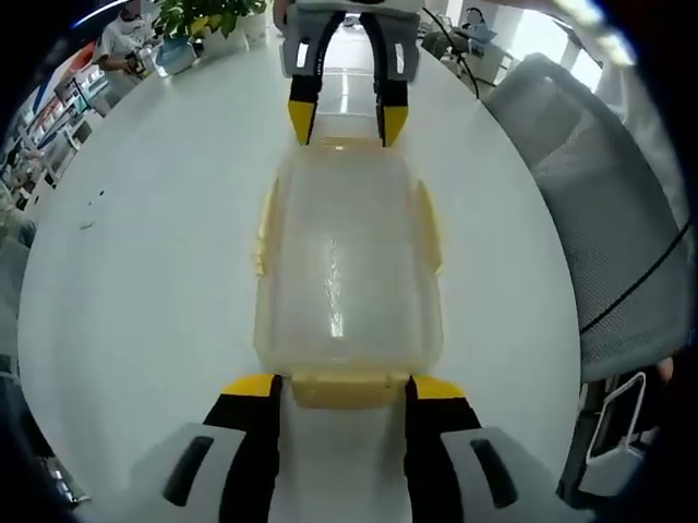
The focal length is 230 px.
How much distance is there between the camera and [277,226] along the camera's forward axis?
0.157 m

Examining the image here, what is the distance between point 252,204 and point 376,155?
0.115 metres

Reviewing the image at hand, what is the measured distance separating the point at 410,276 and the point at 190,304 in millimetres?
154

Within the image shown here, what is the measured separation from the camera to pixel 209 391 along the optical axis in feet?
0.376

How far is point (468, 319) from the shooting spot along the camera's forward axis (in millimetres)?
138

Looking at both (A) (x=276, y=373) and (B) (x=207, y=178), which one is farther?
(B) (x=207, y=178)

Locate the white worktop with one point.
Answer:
(142, 272)

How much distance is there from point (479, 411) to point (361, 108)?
0.310 meters

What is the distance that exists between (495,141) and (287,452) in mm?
379

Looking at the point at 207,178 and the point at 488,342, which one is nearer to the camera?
the point at 488,342

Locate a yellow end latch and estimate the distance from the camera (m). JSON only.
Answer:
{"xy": [347, 388], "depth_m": 0.108}

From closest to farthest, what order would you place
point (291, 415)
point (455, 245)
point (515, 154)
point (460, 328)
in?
point (291, 415)
point (460, 328)
point (455, 245)
point (515, 154)

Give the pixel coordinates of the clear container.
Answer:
(347, 268)

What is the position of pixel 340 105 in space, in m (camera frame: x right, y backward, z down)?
(-0.006, -0.221, -0.192)

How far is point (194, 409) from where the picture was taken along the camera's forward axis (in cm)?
10.9

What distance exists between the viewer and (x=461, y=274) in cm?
14.9

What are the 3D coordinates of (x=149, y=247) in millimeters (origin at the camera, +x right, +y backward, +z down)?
(-174, -149, -19)

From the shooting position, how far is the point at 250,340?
0.129 metres

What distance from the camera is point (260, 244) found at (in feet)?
0.490

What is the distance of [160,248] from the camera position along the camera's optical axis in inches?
5.86
